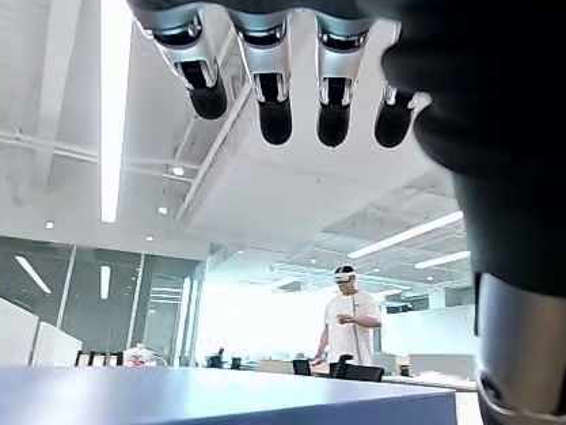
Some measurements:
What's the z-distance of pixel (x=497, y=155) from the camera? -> Approximately 6.0 centimeters.
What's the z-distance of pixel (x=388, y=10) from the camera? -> Approximately 6.2 centimeters.
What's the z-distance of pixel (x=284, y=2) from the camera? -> Approximately 8.4 centimeters.
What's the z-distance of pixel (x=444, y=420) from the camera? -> Approximately 17.4 centimeters.
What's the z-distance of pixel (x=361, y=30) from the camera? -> Approximately 12.6 centimeters.
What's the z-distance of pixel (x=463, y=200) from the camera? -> Approximately 7.1 centimeters.
